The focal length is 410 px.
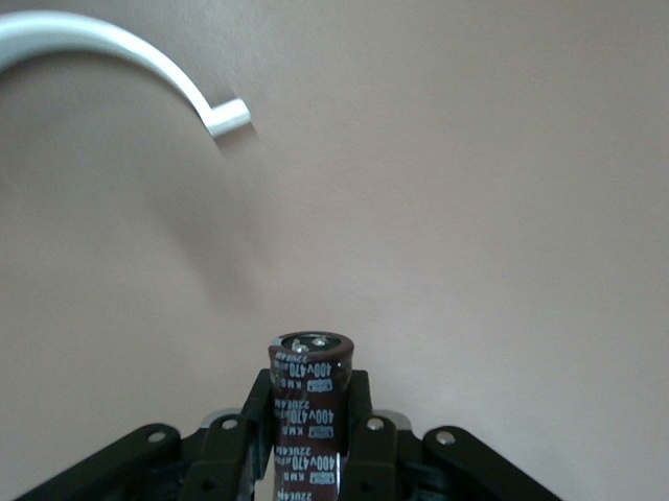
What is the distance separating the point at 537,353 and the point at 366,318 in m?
0.136

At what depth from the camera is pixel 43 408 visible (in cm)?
25.5

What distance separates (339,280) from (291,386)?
0.142 meters

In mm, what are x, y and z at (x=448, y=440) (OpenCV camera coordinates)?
(30, 50, 108)

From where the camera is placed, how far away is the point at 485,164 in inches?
10.76

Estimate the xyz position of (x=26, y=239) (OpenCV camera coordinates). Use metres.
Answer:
(-0.185, -0.009, 0.238)

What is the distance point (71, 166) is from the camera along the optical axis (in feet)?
0.773

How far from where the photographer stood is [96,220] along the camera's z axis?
24.2cm

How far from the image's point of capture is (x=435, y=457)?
0.105 meters

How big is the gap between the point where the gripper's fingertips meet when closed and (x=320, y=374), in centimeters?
4.1

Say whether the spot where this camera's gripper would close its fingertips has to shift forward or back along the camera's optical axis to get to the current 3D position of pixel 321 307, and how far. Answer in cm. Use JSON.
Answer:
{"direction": "forward", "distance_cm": 10.7}

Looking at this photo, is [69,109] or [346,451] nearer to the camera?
[346,451]

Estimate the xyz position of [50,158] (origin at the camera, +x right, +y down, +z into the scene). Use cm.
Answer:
(-16.7, -5.6, 23.3)

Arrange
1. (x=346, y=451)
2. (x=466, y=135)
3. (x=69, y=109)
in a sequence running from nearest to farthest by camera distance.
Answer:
1. (x=346, y=451)
2. (x=69, y=109)
3. (x=466, y=135)

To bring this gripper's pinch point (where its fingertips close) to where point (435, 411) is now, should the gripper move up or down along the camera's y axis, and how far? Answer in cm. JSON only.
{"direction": "down", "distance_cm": 5.3}

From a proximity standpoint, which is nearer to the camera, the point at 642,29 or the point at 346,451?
the point at 346,451

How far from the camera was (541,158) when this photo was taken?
0.279 m

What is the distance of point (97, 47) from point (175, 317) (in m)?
0.164

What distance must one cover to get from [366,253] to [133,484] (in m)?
0.194

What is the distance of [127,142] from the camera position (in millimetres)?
238

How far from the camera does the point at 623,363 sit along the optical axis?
0.315 metres

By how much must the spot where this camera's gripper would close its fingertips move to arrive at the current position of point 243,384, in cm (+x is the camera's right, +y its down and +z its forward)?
(-5.3, 2.5, 10.8)

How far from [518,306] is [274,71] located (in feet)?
0.759

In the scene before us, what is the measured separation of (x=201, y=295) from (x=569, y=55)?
0.292 meters

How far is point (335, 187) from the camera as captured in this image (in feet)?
0.856

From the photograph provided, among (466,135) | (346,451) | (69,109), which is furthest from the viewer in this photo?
(466,135)
